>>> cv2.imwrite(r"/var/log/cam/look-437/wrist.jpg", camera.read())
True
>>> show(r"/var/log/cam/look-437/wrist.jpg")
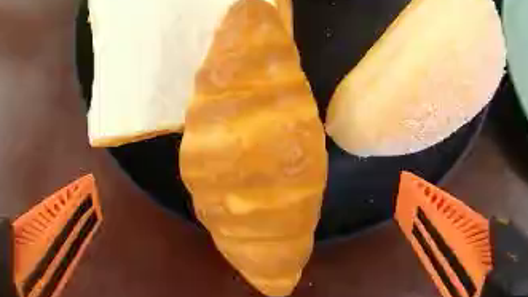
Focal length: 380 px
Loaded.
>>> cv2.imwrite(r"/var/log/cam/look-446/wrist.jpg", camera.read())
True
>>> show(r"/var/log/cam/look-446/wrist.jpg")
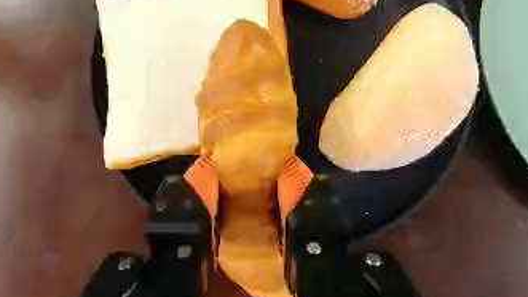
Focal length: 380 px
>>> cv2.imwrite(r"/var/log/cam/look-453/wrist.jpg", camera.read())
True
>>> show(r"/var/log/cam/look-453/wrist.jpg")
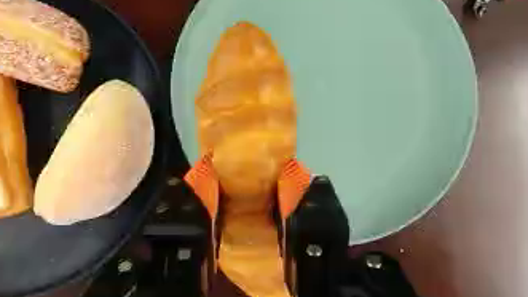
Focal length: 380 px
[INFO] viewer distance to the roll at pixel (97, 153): 27 cm
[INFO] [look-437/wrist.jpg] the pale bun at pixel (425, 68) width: 6 cm
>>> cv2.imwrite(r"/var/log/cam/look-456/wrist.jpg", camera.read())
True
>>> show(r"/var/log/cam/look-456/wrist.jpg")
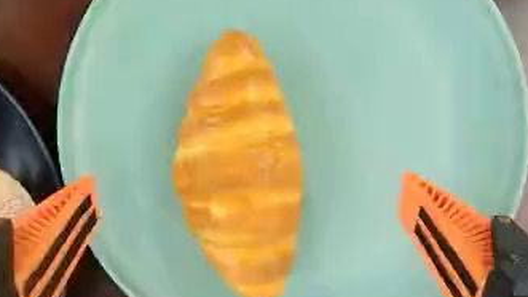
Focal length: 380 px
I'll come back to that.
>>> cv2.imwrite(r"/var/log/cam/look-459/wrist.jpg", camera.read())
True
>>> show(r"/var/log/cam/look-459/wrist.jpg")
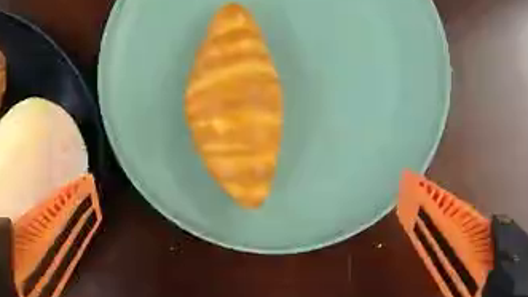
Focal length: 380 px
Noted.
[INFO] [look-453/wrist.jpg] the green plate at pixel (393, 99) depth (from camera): 33 cm
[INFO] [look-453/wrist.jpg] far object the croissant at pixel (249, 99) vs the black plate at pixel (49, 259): the black plate
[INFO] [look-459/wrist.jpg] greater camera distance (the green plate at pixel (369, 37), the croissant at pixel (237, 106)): the green plate
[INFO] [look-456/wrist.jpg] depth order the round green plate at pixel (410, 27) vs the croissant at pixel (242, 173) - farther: the round green plate
